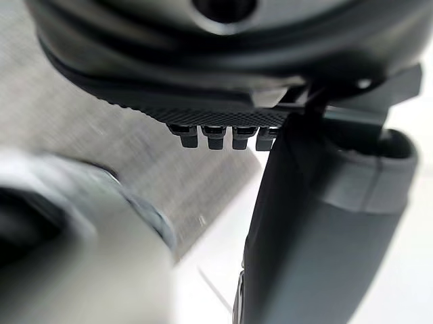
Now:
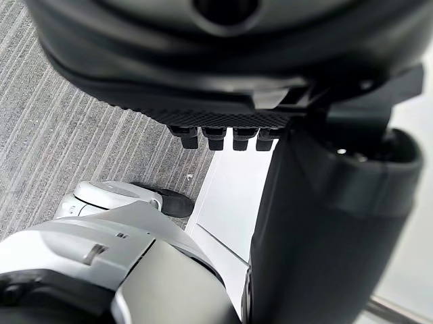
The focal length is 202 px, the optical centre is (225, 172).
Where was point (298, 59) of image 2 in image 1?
on the gripper
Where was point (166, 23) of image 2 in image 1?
on the gripper
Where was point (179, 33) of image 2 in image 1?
on the gripper
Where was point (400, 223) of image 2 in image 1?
on the gripper
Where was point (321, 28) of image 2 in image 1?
on the gripper
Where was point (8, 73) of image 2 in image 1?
hidden
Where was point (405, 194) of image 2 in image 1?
on the gripper
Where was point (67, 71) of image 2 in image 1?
on the gripper
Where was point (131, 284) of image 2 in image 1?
out of view
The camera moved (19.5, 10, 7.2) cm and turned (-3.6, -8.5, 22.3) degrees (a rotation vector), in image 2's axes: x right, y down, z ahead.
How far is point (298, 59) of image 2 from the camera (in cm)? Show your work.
Match in image 1: it moves with the camera, so can't triangulate
Depth by eye ≈ 4.7 cm
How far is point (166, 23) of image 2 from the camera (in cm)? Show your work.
Match in image 1: it moves with the camera, so can't triangulate
Depth by eye ≈ 4.3 cm
